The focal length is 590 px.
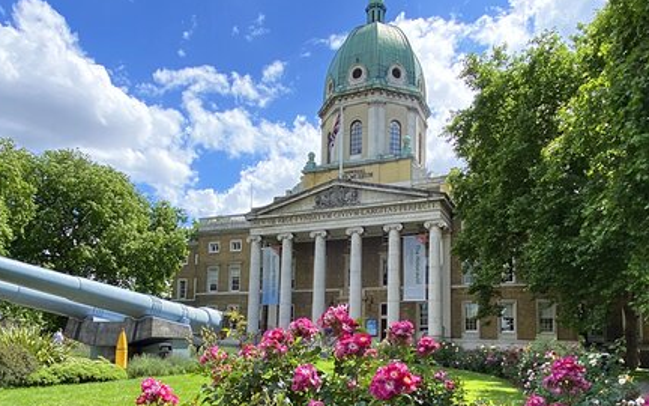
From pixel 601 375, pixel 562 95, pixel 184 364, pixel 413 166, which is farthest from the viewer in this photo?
pixel 413 166

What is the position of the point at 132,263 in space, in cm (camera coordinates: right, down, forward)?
(-1308, 416, 3911)

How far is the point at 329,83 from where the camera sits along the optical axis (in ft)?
195

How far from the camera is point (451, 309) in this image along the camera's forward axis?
47393 mm

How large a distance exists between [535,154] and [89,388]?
68.0 ft

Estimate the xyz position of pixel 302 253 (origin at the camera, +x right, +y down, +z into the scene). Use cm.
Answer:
(-206, 461, 5357)

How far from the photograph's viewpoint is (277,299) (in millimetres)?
48959

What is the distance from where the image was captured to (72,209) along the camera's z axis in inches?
1508

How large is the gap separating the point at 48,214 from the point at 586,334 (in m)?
31.2

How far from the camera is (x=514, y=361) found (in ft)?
68.8

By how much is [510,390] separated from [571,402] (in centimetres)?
1183

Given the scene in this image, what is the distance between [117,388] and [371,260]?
39.0 m

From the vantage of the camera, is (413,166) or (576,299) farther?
(413,166)

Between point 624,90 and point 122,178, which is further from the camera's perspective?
point 122,178

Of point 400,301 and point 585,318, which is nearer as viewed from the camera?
point 585,318

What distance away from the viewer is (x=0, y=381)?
1380cm

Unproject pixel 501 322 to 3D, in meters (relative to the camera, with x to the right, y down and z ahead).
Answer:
(13.21, 9.12, 46.08)

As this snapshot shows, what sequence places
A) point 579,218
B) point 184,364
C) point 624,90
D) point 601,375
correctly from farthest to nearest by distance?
point 579,218, point 184,364, point 624,90, point 601,375

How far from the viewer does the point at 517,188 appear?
27060mm

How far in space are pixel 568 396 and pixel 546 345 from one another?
9.20m

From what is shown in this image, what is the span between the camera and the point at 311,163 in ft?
190

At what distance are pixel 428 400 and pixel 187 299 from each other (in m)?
57.3

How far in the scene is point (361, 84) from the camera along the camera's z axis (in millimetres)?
55970
